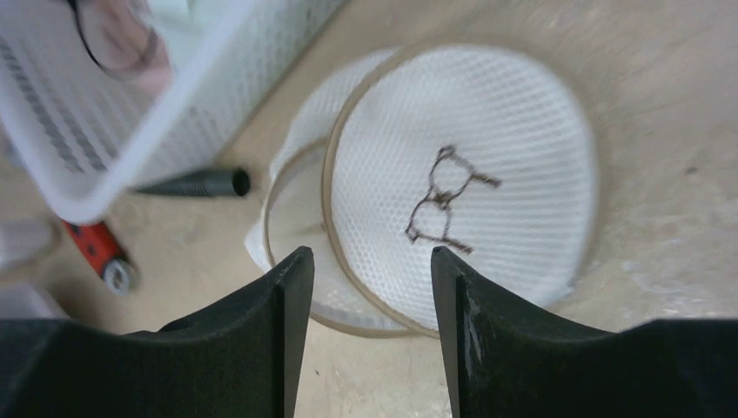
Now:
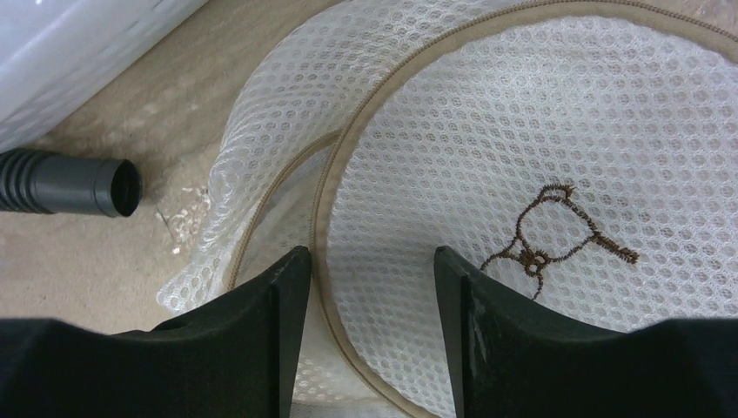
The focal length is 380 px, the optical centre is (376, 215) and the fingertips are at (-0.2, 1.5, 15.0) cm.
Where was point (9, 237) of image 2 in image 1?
[198, 216]
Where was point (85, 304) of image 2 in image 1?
[227, 250]
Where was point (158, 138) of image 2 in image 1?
[258, 157]
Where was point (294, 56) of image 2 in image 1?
[312, 104]
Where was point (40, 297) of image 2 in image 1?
[209, 248]
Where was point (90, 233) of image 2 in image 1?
[229, 211]
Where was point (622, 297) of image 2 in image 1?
[497, 211]
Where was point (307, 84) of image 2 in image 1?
[316, 115]
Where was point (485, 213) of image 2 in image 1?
[414, 172]
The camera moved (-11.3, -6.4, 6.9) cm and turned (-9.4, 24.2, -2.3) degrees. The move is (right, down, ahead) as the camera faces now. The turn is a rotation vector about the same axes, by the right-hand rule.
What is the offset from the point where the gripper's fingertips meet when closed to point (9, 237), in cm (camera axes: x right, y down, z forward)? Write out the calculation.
In image 1: (198, 216)
Lens distortion: small
Without the rotation = (198, 216) rotated by (9.4, -24.2, 2.3) degrees = (-71, 126)
Disparity in y = 126 - 237 = -111 px
Pixels from centre = 126 - 215 = -89 px
Depth = (focal length * move down - pixels from centre * move ahead) / disparity = (380 * (-6.4) - (-89) * 6.9) / (-111) = (-2432 - (-614.1)) / (-111) = -1817.9 / (-111) = 16.4 cm
Right of the camera: about -16.1 cm
Down from the camera: about 1.0 cm
Offset = (right, down, depth) - fingertips = (-16.1, 1.0, 16.4) - (-0.2, 1.5, 15.0) = (-15.9, -0.5, 1.4) cm
Between the fingers? no
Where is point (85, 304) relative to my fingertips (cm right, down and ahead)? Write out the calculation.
In image 1: (227, 250)
Lens distortion: small
Without the rotation = (227, 250) rotated by (9.4, -24.2, 2.3) degrees = (-13, 176)
Disparity in y = 176 - 304 = -128 px
Pixels from centre = 176 - 215 = -39 px
Depth = (focal length * move down - pixels from centre * move ahead) / disparity = (380 * (-6.4) - (-39) * 6.9) / (-128) = (-2432 - (-269.1)) / (-128) = -2162.9 / (-128) = 16.9 cm
Right of the camera: about -13.1 cm
Down from the camera: about 4.0 cm
Offset = (right, down, depth) - fingertips = (-13.1, 4.0, 16.9) - (-0.2, 1.5, 15.0) = (-12.9, 2.5, 1.9) cm
Between the fingers? no
